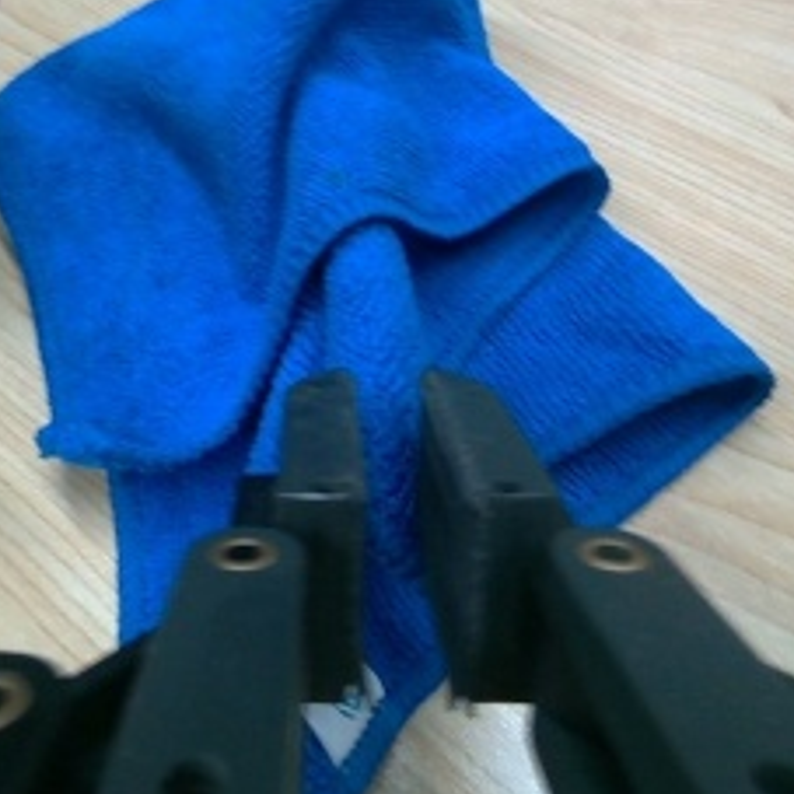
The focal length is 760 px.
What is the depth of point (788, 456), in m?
0.143
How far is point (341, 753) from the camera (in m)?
0.102
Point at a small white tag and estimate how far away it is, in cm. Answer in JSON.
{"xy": [341, 725], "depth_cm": 10.1}
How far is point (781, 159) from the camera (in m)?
0.189
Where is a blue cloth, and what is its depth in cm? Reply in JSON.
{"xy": [299, 201], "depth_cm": 15.4}
